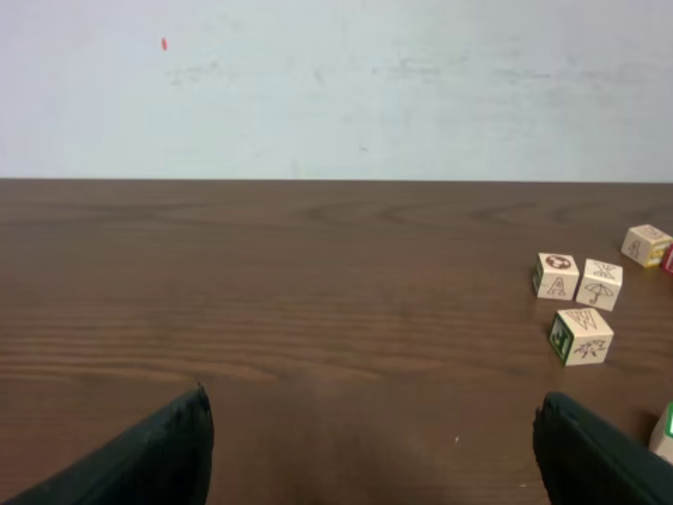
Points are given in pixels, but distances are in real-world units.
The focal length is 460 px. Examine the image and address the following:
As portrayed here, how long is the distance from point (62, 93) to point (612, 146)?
69.2 centimetres

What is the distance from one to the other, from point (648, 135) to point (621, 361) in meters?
0.38

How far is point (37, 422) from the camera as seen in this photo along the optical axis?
30.1cm

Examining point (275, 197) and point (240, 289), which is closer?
point (240, 289)

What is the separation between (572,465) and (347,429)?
225 millimetres

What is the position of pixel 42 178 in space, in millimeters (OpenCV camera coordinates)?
(-388, -98, 634)

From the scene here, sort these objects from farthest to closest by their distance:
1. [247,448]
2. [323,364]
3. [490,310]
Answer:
[490,310] → [323,364] → [247,448]

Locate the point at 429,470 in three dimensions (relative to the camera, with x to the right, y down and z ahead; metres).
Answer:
(0.055, 0.127, 0.261)

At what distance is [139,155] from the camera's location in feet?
2.00

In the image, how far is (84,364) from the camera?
0.34 meters

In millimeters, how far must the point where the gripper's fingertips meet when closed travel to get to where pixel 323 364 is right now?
245

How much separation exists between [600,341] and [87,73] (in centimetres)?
60.8

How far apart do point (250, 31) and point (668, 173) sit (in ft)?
1.86

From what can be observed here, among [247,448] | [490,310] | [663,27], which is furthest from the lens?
[663,27]

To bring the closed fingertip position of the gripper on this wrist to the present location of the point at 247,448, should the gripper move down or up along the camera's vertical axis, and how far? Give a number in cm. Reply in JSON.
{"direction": "down", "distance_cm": 8.4}

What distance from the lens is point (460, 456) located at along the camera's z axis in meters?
0.27

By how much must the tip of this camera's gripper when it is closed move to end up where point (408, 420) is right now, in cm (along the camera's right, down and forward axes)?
(4.0, 7.4, 19.6)

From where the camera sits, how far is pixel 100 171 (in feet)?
2.06

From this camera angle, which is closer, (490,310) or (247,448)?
(247,448)

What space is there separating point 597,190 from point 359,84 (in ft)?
1.12

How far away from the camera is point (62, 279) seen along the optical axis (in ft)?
1.43

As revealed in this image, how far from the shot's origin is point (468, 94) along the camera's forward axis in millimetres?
543

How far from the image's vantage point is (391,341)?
0.35 metres

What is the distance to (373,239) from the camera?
0.48m

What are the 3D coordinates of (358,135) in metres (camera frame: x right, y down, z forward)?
(0.028, -0.148, 0.578)

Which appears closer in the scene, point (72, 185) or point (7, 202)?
point (7, 202)

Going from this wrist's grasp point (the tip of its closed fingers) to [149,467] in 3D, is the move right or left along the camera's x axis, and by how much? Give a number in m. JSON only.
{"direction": "left", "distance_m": 0.037}
